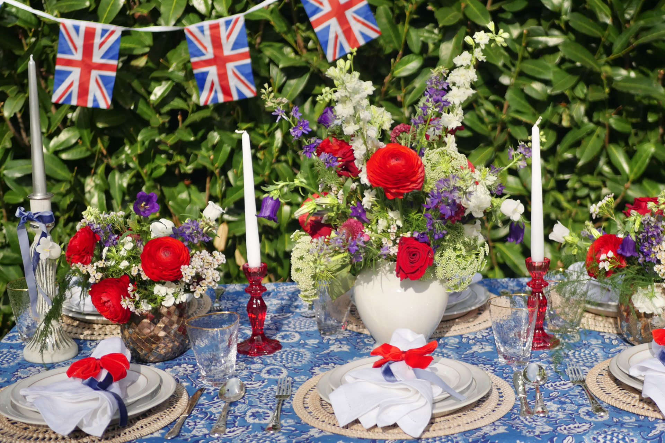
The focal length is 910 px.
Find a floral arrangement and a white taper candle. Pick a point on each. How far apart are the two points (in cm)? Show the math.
Floral arrangement: at (391, 182), depth: about 148.7 cm
White taper candle: at (249, 205), depth: about 168.7 cm
Gap in the image plane: about 25.2 cm
Depth gap = 168.7 - 148.7 = 20.0 cm
Total distance = sqrt(gap in the image plane^2 + depth gap^2) = sqrt(25.2^2 + 20.0^2) = 32.2 cm
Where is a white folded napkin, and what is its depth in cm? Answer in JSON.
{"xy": [386, 394], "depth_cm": 137.6}
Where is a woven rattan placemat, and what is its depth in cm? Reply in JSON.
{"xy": [115, 329], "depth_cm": 178.4}
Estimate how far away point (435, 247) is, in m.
1.589
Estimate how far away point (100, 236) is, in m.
1.611
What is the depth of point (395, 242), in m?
1.585
